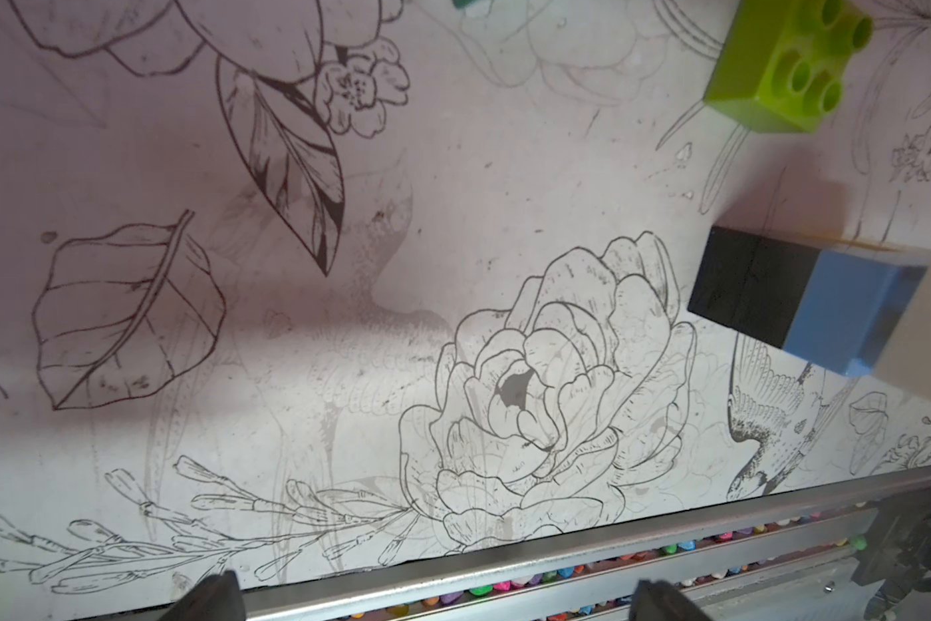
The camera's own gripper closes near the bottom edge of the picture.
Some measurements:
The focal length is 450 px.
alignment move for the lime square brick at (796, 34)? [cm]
right by 10.2, then up by 10.6
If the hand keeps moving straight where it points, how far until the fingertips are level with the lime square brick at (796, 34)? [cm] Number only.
9.1
